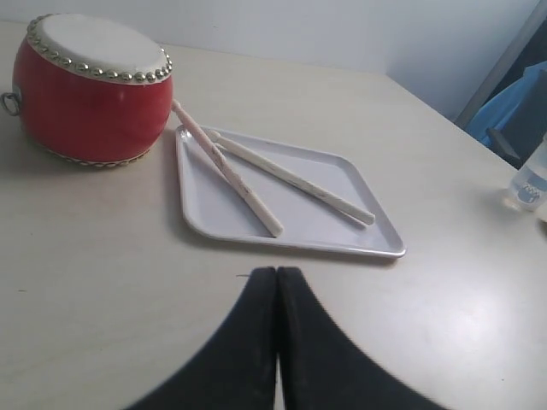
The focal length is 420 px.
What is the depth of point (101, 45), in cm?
37.2
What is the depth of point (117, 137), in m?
0.383
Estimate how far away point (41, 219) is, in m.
0.336
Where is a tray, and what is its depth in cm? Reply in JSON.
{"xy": [214, 209], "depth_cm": 42.0}
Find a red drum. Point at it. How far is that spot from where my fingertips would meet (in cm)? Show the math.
Where the fingertips would meet: at (278, 297), depth ≈ 12.0 cm
Red drum: at (91, 96), depth ≈ 35.1 cm
Forward = object depth − fingertip depth = 35.1 − 12.0 = 23.1 cm
Right of the fingertips ≈ -15.1 cm
Down from the fingertips ≈ -10.6 cm
Straight-line distance = √(forward² + right² + down²) = √(23.1² + (-15.1)² + (-10.6)²) = 29.6 cm
